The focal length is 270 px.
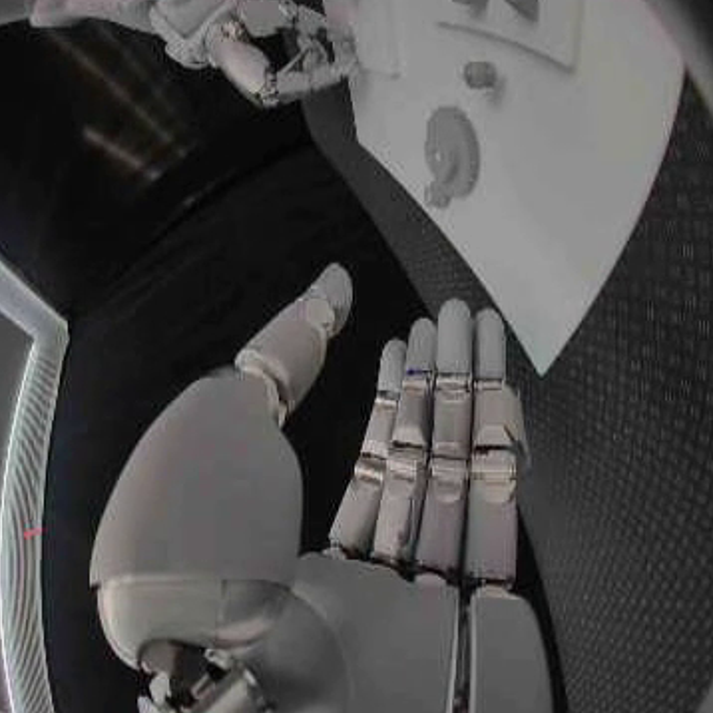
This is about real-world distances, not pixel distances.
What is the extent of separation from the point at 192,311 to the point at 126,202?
2.423 ft

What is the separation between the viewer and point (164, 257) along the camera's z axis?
4.613ft

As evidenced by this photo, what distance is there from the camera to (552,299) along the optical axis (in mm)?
162

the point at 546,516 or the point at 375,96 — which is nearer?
the point at 546,516

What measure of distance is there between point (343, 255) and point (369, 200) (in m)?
0.74

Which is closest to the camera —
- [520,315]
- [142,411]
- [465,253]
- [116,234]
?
[520,315]

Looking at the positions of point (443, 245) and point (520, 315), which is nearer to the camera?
point (520, 315)

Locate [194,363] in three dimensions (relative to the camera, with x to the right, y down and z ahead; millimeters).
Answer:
(-713, 10, 1065)

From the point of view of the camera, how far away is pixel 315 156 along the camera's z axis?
1.64 meters

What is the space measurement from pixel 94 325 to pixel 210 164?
44.30 inches

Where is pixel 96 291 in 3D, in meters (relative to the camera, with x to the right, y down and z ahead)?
(-1.798, -0.441, 1.347)

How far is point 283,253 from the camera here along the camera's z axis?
130.6 centimetres

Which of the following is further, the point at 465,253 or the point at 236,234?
the point at 236,234

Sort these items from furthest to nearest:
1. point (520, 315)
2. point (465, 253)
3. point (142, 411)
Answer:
point (142, 411), point (465, 253), point (520, 315)

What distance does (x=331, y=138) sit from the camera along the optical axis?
1.914ft

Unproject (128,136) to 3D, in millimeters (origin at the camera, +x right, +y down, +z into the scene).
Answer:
(-1050, -919, 879)

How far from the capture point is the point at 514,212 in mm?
170

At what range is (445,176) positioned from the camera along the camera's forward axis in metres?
0.20

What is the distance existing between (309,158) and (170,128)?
35.41 inches

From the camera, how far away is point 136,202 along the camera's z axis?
1.17m

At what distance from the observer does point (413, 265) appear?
43.0 cm

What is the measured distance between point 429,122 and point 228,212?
1657 mm

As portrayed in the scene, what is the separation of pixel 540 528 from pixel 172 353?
4.534 feet
